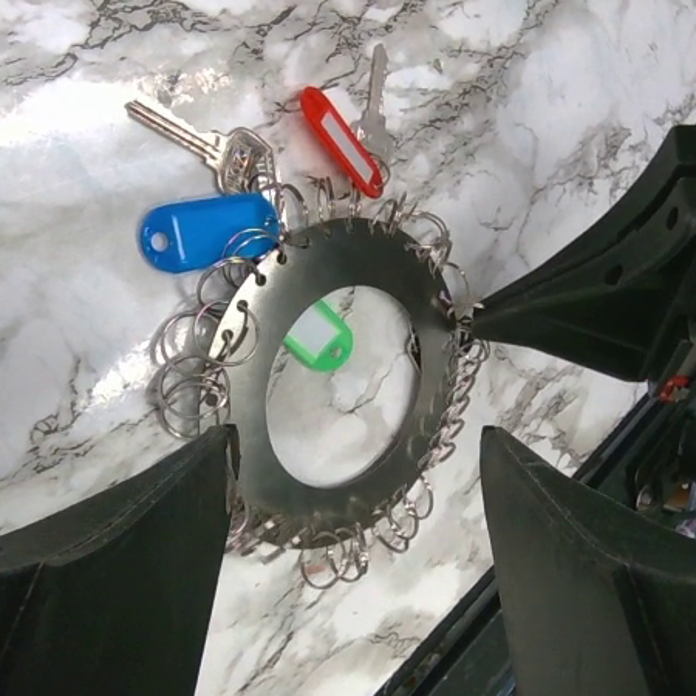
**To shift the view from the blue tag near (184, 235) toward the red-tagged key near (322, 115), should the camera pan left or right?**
right

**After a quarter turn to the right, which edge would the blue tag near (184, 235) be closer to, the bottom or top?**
top

